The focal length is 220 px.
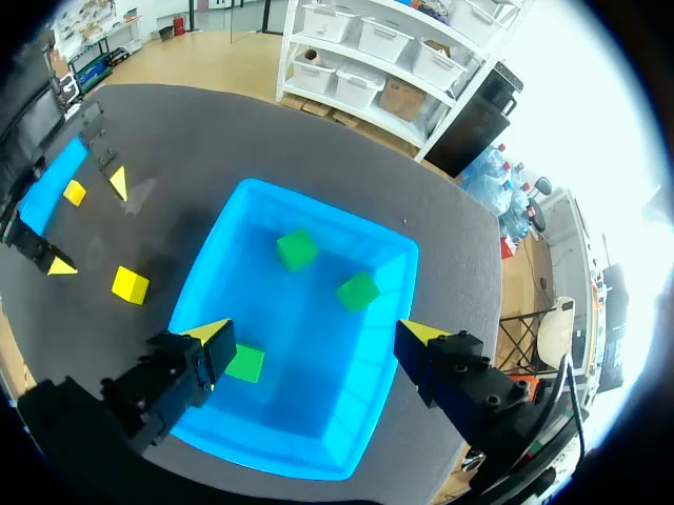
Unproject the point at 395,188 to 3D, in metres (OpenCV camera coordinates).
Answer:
(0.104, -0.083, 0.304)

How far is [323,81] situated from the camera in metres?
1.13

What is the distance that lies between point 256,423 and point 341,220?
0.712 ft

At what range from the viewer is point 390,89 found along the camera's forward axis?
113.5 centimetres

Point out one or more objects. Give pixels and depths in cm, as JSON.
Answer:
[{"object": "table", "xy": [212, 138], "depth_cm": 27.4}]

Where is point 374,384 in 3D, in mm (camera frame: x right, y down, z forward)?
(40, 111, 149)

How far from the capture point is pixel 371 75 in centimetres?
106.8

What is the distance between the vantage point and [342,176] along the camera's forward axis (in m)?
0.29

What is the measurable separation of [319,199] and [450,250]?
20.1 cm

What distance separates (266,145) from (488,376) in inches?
13.00

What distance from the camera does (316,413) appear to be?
7.00 inches

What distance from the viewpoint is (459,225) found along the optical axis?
12.22 inches

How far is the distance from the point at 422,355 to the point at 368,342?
0.412 feet

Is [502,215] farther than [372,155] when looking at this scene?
Yes

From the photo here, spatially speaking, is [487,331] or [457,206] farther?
[457,206]

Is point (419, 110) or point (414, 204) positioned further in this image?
point (419, 110)

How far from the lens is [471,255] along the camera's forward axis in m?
0.30

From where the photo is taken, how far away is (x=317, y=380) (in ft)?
0.63
